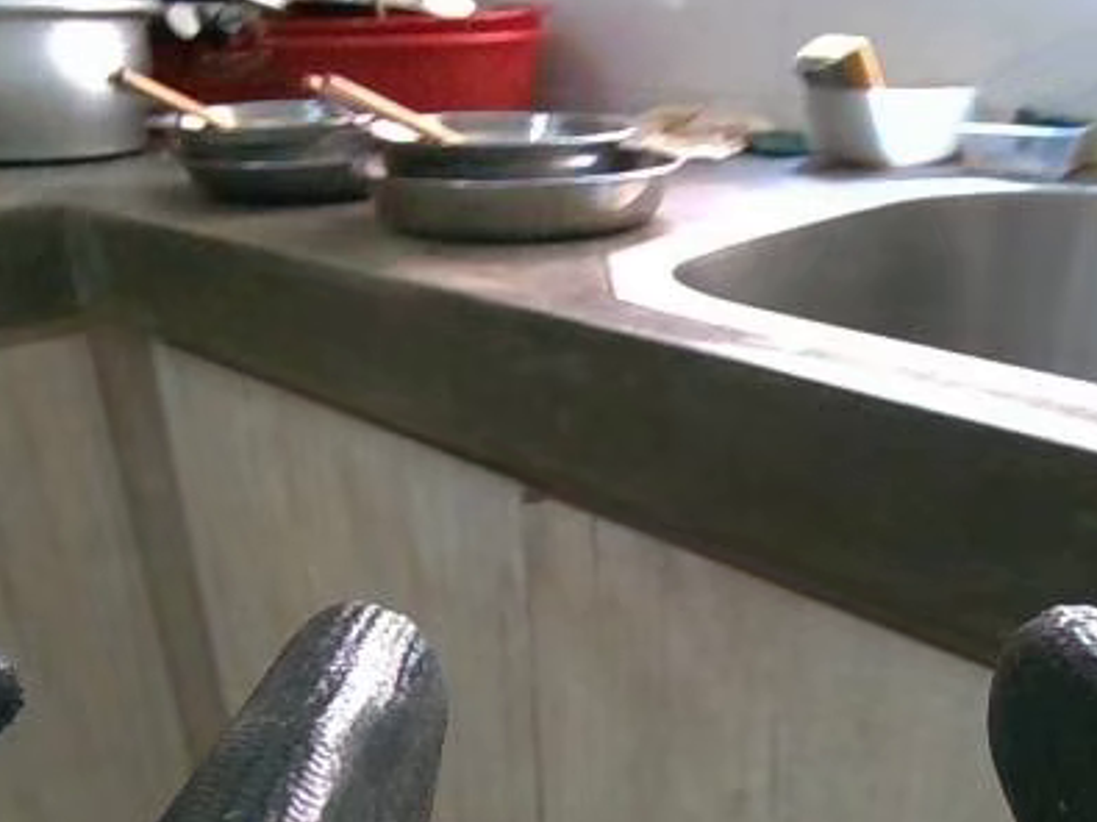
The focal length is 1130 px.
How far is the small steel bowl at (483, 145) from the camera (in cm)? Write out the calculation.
True size ≈ 12.4 cm
Opposite edges: (381, 145), (620, 145)
Size in pixels = 620 - 381 = 239 px
Distance = focal length × true size / size in pixels = 1130 × 12.4 / 239 = 58.6 cm
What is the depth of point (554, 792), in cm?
60.4
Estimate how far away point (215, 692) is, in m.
0.922
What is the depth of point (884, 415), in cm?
35.8
